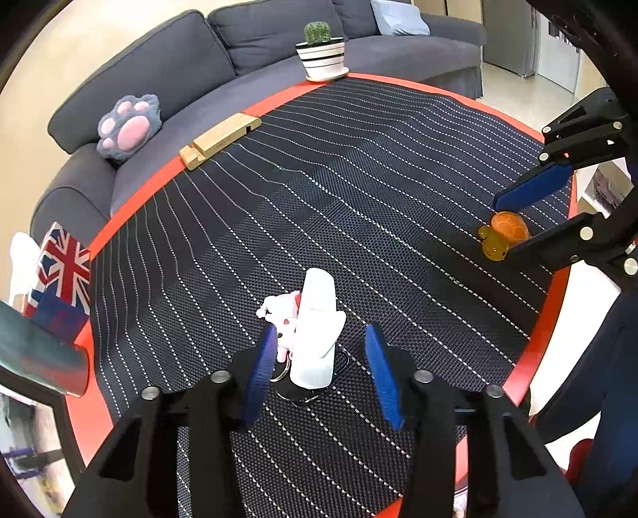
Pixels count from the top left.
Where along the depth axis is the wooden stand near (219,140), counting from the camera? Roughly is fine.
=> 29cm
Where along the depth axis is the point at (201,303), counting from the camera? Roughly is fine.
=> 17cm
Where along the depth axis is the point at (434,403), counting from the camera? Roughly is fine.
=> 6cm
Where along the depth axis is the point at (219,255), counting from the camera? Roughly is fine.
=> 19cm
